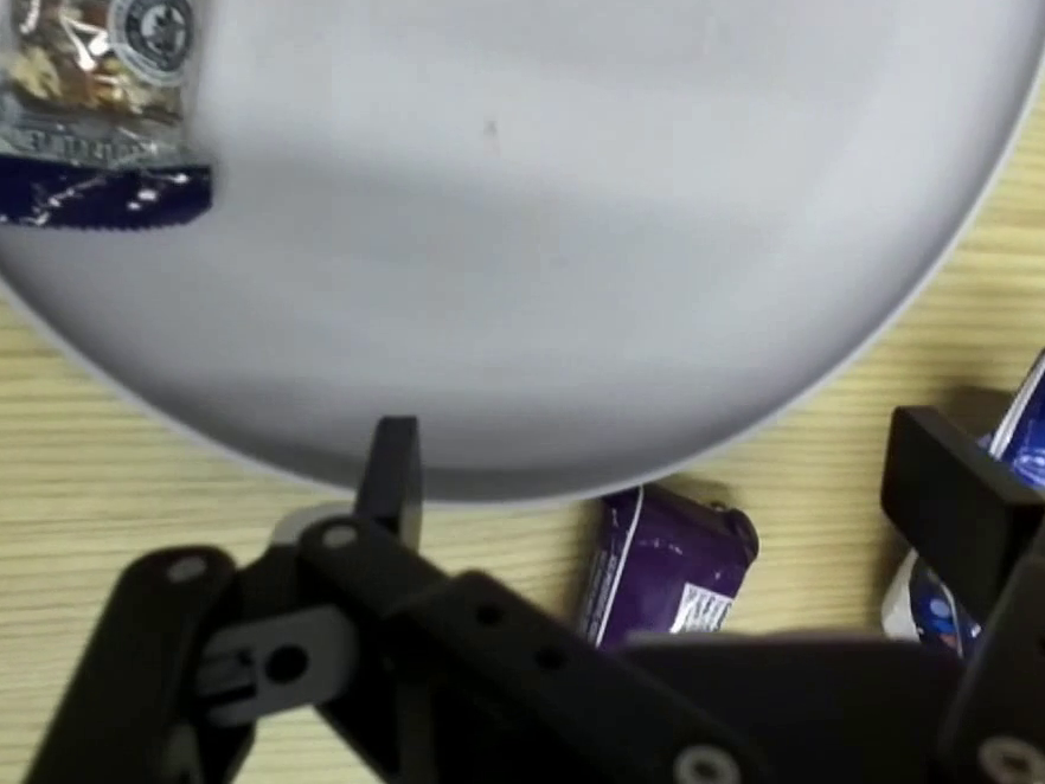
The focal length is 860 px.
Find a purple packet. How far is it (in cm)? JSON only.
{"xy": [667, 570], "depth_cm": 22.4}
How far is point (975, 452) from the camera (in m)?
0.14
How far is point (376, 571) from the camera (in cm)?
10.5
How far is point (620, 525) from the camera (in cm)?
22.6
